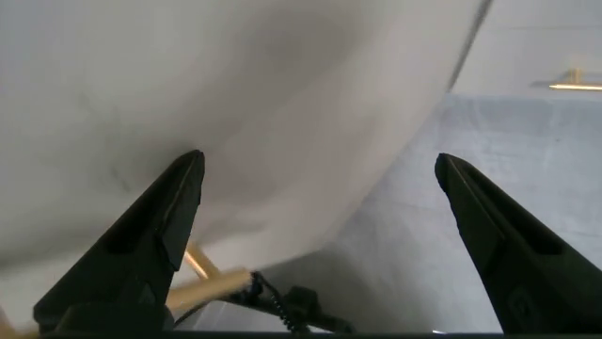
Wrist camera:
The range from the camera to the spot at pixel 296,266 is 75 cm.
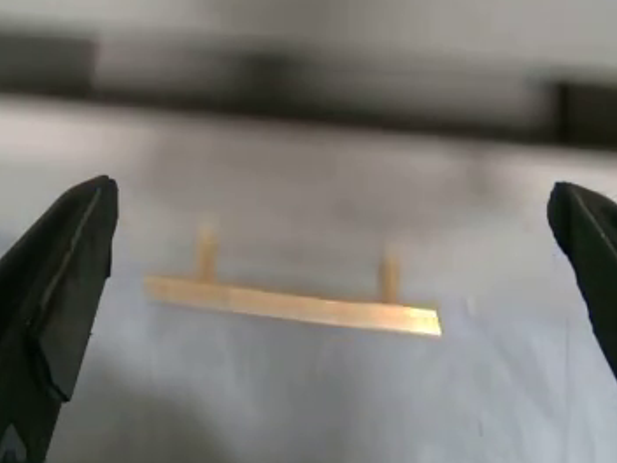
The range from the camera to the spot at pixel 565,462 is 65 cm.
